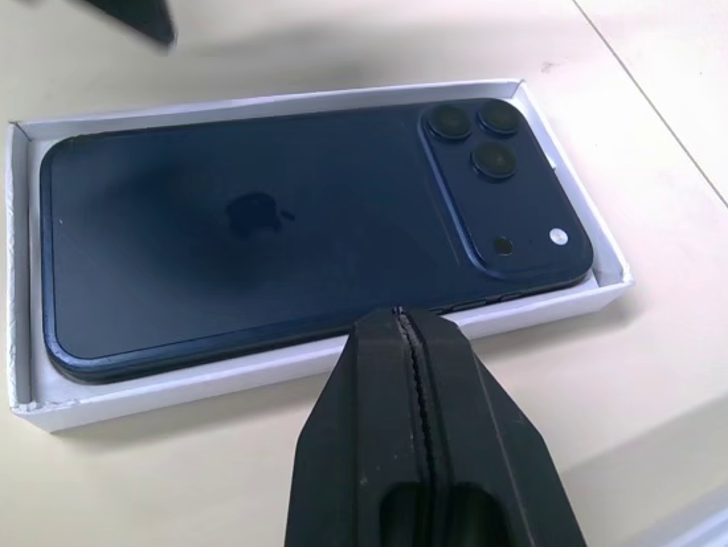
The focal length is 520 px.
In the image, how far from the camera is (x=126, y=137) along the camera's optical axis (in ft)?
0.516

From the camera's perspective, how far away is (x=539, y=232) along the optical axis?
0.555 feet

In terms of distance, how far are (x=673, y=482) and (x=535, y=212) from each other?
0.092 meters

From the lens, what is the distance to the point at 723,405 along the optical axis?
6.74 inches

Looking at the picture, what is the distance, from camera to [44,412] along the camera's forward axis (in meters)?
0.121

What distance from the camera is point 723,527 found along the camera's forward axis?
14.8cm

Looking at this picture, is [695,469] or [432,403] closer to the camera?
[432,403]

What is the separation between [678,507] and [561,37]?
0.692 ft

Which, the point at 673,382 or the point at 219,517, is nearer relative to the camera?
the point at 219,517

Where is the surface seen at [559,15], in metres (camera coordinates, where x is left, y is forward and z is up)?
(-0.098, 0.266, 0.129)

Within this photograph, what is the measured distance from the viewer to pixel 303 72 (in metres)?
0.213

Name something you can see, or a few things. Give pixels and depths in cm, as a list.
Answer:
- shallow white box [188,391]: 13.2 cm

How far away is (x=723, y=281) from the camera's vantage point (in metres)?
0.197

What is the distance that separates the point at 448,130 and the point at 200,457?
0.128 metres

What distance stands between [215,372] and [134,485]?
37 millimetres

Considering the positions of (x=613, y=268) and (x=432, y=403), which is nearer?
(x=432, y=403)

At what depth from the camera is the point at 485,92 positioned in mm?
206

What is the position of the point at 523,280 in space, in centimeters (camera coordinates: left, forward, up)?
(-4.9, 16.0, -0.2)
